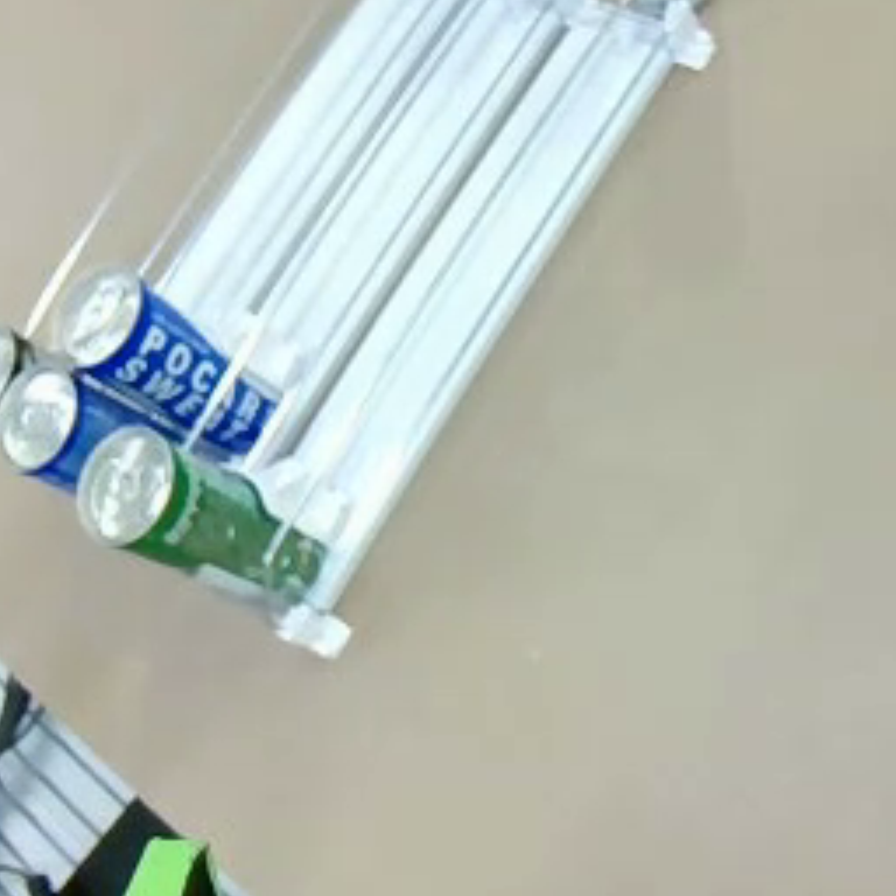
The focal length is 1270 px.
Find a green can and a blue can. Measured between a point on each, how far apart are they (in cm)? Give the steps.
Green can: pixel (159, 505), depth ≈ 50.9 cm
Blue can: pixel (50, 418), depth ≈ 54.1 cm
Difference across the image ≈ 7.6 cm
Depth difference = 54.1 − 50.9 = 3.2 cm
Straight-line distance = √(difference across the image² + depth difference²) = √(7.6² + 3.2²) = 8.2 cm
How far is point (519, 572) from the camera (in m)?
0.60
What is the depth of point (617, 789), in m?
0.56
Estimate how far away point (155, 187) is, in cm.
76.5
